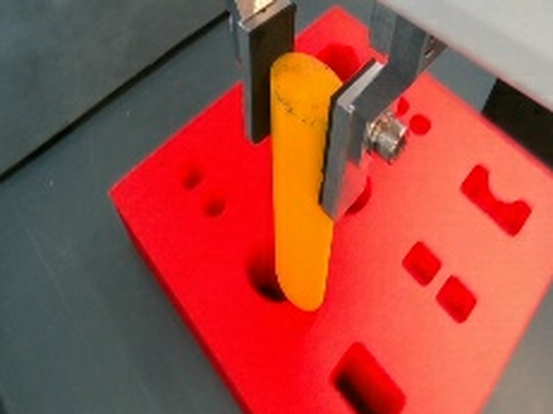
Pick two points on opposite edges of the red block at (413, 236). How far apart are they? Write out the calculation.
Actual span ≈ 23.4 cm
Edges: (228, 385), (521, 150)
Span in the image = √((521 − 228)² + (385 − 150)²) = 376 px
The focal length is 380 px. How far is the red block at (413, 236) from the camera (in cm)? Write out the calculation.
Distance = focal length × actual span / span in the image = 380 × 23.4 / 376 = 23.6 cm
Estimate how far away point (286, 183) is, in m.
0.152
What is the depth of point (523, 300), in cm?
21.8
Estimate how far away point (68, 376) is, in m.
0.248
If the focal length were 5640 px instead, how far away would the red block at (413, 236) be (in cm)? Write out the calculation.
Distance = focal length × actual span / span in the image = 5640 × 23.4 / 376 = 351.0 cm
